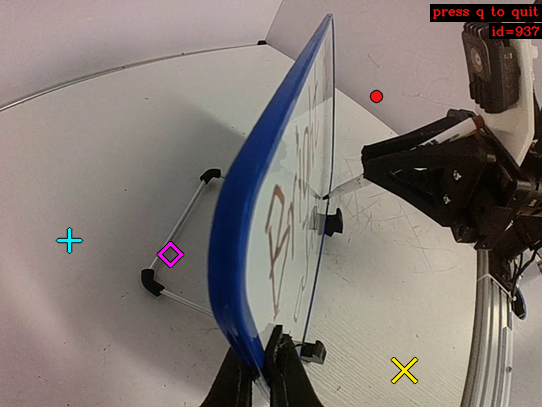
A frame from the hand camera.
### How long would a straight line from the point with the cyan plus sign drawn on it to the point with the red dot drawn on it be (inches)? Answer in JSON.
{"result_in": 28.1}

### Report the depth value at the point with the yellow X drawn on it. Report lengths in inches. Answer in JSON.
{"result_in": 10.1}

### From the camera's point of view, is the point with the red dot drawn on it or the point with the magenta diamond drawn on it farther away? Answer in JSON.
{"result": "point with the red dot drawn on it"}

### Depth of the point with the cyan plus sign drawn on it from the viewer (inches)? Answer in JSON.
{"result_in": 8.6}

